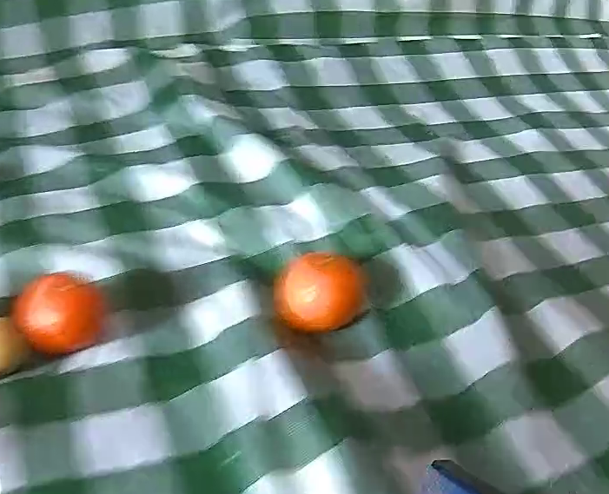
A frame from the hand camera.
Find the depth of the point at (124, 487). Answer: 21.9 centimeters
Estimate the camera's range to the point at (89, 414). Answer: 24.6 centimeters
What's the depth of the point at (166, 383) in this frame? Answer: 26.3 centimeters
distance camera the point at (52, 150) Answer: 39.6 centimeters
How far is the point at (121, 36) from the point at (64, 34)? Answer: 4.8 centimeters
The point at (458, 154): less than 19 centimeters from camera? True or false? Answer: False
